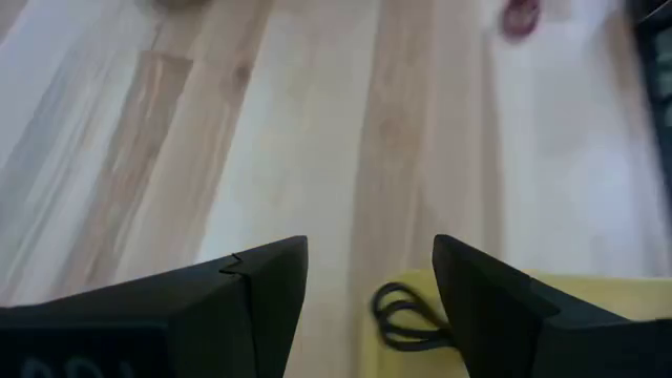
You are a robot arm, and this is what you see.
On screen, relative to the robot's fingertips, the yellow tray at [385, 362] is lower.
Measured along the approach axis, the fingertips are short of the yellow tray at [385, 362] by 60 millimetres.
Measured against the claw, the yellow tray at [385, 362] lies right.
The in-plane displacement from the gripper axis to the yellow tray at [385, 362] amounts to 18 millimetres to the right and 110 millimetres down.
